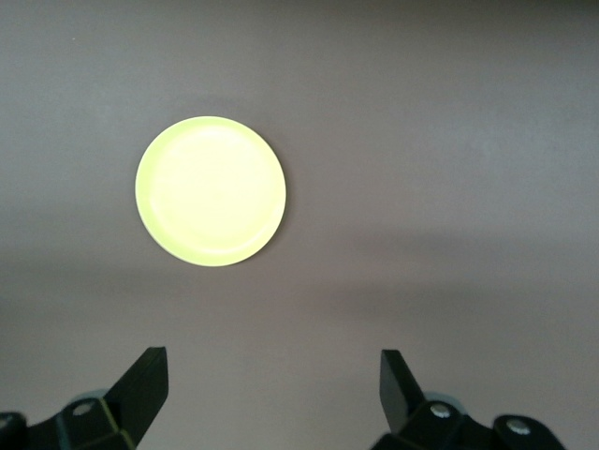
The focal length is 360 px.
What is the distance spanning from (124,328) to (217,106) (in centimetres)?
32.3

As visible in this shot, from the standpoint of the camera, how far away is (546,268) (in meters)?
0.49

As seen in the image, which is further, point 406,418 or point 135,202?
point 135,202

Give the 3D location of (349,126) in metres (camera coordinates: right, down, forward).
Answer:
(0.060, -0.126, 0.454)

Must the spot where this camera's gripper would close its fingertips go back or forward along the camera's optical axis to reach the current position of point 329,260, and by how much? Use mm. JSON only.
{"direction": "forward", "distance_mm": 317}

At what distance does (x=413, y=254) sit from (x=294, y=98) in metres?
0.25

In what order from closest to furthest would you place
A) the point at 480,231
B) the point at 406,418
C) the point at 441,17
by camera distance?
the point at 406,418 < the point at 441,17 < the point at 480,231

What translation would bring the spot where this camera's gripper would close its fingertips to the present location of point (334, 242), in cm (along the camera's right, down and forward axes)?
(5.4, -3.9, 31.4)

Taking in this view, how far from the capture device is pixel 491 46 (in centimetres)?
44.2

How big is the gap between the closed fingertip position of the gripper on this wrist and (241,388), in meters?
0.39

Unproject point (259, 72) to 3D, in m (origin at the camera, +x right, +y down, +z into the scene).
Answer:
(-0.052, -0.188, 0.443)

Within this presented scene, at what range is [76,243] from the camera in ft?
1.55

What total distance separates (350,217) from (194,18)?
310 millimetres

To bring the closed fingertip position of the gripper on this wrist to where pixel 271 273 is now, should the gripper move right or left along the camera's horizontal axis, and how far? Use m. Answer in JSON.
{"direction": "left", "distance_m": 0.029}

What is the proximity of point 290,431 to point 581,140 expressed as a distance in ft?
1.83

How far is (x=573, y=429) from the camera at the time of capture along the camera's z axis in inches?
20.68

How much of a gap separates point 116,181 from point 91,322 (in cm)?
19.8

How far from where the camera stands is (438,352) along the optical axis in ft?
1.65

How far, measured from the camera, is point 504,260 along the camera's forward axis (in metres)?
0.48

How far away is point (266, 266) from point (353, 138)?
200 millimetres

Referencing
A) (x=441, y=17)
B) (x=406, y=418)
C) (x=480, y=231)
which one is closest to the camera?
(x=406, y=418)

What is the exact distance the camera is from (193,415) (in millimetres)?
514

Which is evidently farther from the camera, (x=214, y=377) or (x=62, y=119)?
(x=214, y=377)

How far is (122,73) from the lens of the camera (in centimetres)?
44.0

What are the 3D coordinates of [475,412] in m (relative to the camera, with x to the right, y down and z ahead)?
(0.251, 0.268, 0.518)

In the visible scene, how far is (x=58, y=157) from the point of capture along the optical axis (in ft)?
1.49
